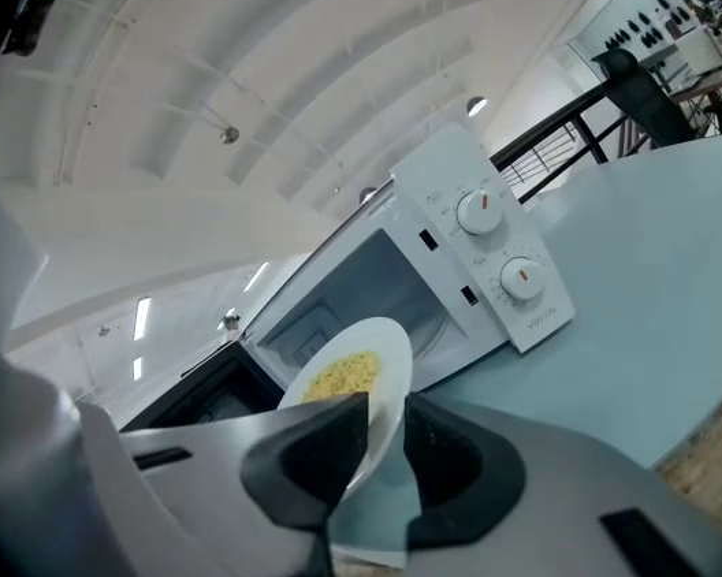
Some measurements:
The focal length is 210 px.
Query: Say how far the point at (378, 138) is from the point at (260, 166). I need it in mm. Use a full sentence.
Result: Taking depth into account, the point at (378, 138) and the point at (260, 166) are 2637mm apart.
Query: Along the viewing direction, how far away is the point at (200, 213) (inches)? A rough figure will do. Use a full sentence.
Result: The point at (200, 213) appears at a camera distance of 93in.
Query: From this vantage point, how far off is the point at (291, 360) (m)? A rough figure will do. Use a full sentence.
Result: The camera sees the point at (291, 360) at a depth of 0.39m.
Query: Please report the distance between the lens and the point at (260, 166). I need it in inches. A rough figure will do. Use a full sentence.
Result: The range from the camera to the point at (260, 166) is 124in.
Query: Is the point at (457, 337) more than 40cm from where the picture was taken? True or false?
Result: False.
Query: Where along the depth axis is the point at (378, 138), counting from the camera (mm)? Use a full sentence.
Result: The camera sees the point at (378, 138) at a depth of 4081mm.
